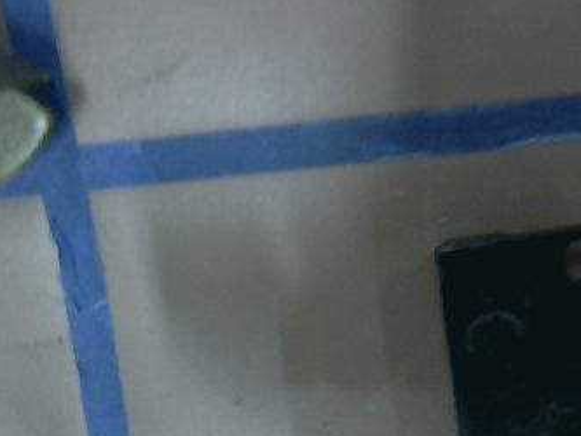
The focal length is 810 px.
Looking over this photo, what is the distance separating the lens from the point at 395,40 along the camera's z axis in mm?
165

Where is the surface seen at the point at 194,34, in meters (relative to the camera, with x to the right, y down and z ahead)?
(-0.020, -0.038, 0.167)

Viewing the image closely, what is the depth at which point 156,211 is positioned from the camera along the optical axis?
176 mm

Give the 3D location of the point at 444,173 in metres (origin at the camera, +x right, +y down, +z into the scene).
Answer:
(0.032, -0.009, 0.171)

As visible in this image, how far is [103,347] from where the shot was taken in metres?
0.184

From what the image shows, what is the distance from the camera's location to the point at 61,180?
0.175 meters

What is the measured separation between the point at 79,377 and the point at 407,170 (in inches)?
3.48

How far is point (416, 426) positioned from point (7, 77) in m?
0.115

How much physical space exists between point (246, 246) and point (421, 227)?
38 millimetres

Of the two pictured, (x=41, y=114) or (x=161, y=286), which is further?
(x=161, y=286)

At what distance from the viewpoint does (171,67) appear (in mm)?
168

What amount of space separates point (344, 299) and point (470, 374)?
0.102ft

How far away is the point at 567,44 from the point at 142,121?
0.289 ft

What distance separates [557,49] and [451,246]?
0.045m

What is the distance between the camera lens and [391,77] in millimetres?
167

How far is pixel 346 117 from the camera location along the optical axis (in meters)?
0.169

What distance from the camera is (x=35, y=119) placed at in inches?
6.07

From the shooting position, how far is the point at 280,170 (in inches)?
6.78

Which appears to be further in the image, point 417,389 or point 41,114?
point 417,389

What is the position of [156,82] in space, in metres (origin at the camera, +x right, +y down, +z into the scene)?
(-0.028, -0.028, 0.169)

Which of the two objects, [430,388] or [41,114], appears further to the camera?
[430,388]
